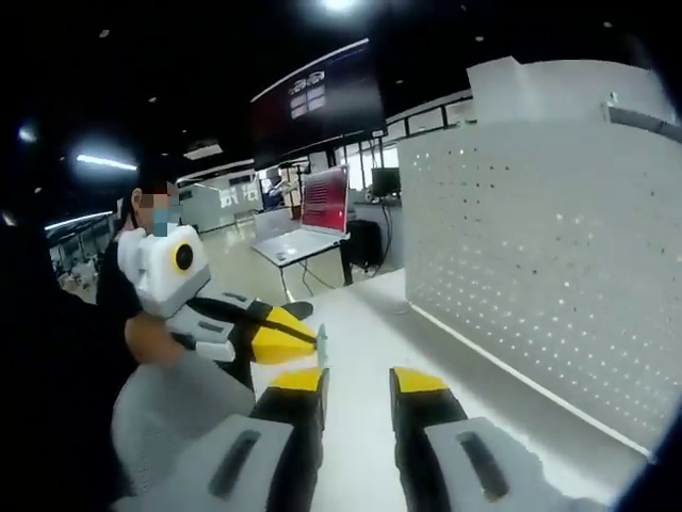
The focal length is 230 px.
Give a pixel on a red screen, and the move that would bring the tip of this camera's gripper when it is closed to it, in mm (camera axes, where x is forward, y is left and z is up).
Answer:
[326, 197], offset (683, 112, 291)

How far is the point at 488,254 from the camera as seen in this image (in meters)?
0.29

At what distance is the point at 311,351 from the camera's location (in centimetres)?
16.7

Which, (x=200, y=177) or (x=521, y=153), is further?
(x=200, y=177)

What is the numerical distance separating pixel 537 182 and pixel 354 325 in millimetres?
431

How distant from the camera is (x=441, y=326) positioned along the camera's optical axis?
0.43 m

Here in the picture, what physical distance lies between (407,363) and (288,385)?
318 mm

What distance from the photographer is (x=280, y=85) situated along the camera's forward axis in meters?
0.64

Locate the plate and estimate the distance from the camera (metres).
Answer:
[533,256], 0.223 metres

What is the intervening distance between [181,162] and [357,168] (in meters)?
4.38

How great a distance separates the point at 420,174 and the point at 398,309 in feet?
1.00

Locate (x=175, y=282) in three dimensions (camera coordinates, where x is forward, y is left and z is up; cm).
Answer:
(14.4, 14.8, -1.7)

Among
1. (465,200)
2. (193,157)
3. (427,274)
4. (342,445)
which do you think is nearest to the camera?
(342,445)

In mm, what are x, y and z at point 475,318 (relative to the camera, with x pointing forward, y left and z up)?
(340, -210, -98)

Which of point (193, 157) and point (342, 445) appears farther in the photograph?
point (193, 157)

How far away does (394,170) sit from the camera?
2679 millimetres

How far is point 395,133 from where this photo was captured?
166.42 inches

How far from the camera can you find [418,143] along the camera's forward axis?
0.36 m

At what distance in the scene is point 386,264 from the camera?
278.9 centimetres
